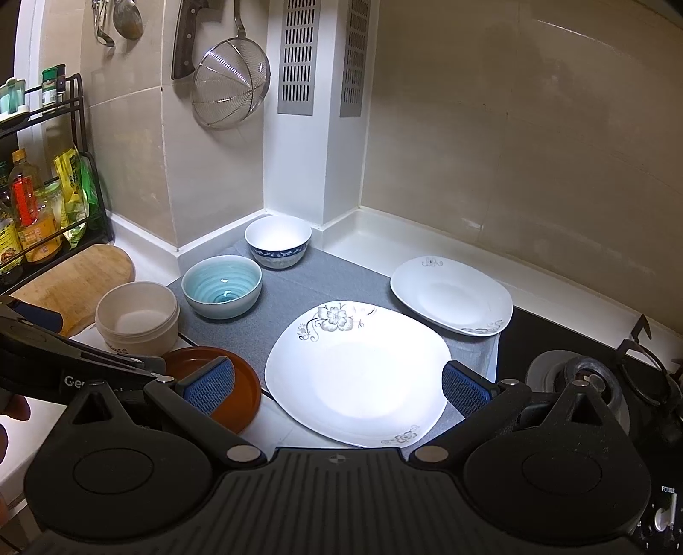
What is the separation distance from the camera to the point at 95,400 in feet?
0.22

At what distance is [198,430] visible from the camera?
6.2 cm

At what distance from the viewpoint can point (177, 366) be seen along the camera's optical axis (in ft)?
1.15

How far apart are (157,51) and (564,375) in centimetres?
72.6

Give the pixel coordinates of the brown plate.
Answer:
(239, 384)

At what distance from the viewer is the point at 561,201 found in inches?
18.39

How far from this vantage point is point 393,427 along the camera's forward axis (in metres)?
0.31

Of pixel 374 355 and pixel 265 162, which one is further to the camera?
pixel 265 162

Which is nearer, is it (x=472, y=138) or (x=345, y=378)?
(x=345, y=378)

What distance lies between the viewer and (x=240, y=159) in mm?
532

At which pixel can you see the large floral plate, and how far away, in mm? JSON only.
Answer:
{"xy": [359, 372], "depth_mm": 374}

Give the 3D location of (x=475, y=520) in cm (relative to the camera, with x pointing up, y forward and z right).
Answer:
(-3.6, 3.7, 2.0)

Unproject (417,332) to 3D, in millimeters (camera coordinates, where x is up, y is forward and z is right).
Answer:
(-56, 408, 96)

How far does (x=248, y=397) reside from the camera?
0.33m

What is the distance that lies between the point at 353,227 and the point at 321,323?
0.33 metres

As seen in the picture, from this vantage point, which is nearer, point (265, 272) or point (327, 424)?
point (327, 424)

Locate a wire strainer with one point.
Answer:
(230, 87)

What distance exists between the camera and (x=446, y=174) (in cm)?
56.3

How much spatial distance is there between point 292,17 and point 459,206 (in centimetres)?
47.7

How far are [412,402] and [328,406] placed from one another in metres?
0.09
